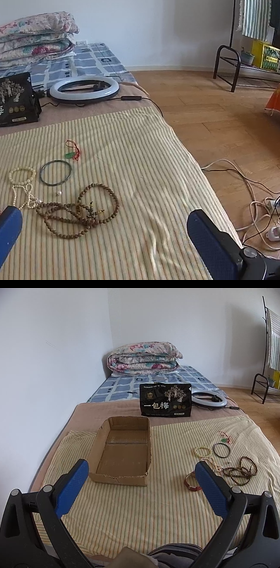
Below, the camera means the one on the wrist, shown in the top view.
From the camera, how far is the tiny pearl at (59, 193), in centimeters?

34.4 centimeters.

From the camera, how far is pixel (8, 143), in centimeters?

44.5 centimeters.

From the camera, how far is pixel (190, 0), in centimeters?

156.9 centimeters.

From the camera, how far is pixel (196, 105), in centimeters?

139.7 centimeters.

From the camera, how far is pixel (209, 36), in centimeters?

185.6 centimeters.

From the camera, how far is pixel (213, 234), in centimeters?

8.1 centimeters.

